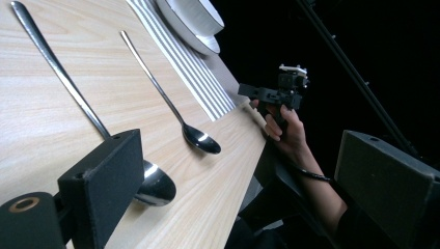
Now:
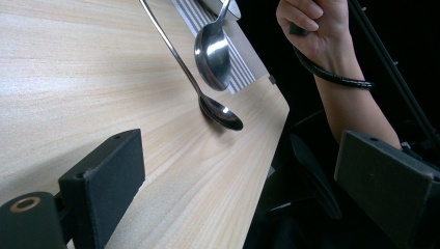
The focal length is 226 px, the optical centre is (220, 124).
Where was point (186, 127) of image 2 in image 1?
[171, 153]
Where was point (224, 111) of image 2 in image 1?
[204, 137]
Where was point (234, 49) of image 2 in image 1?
[214, 80]
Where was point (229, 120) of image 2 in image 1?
[209, 145]
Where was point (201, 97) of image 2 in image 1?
[184, 126]
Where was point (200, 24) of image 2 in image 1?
[183, 61]
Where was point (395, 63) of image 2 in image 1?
[367, 83]
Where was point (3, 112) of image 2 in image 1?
[35, 149]
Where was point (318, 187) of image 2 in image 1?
[299, 202]
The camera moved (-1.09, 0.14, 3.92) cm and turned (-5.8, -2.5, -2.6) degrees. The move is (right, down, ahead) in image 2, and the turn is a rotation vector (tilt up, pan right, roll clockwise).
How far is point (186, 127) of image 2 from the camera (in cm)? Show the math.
Same point in image 1: (171, 153)
Lens distortion: small
Corrected for the turn = (171, 153) rotated by (5.8, 2.5, 2.6) degrees = (181, 128)
Disparity in x = 181 - 186 = -5 px, too small to triangulate
Depth: about 17.9 cm
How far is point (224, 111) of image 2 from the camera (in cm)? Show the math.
Same point in image 1: (204, 137)
Lens distortion: small
Corrected for the turn = (204, 137) rotated by (5.8, 2.5, 2.6) degrees = (214, 114)
Disparity in x = 214 - 224 = -10 px
Pixels from centre = 214 - 220 = -6 px
Depth = (focal length * move right - pixels from centre * move ahead) / disparity = (226 * (-1.09) - (-6) * 3.92) / (-10) = (-246.34 - (-23.52)) / (-10) = -222.82 / (-10) = 22.3 cm
